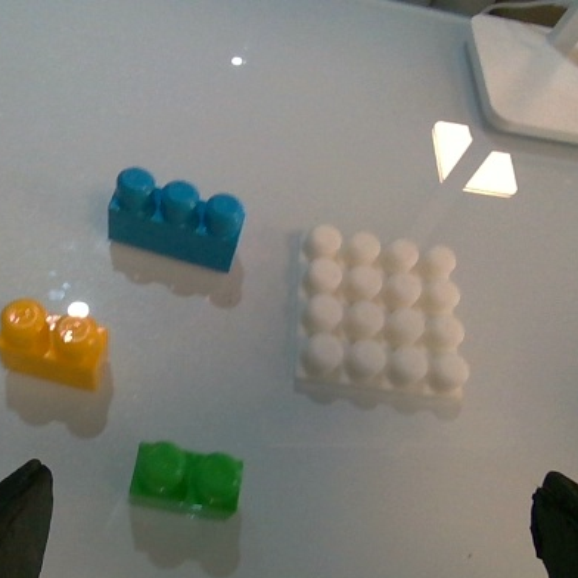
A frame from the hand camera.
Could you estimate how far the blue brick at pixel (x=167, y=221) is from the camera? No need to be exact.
404mm

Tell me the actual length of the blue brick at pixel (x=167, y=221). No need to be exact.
91mm

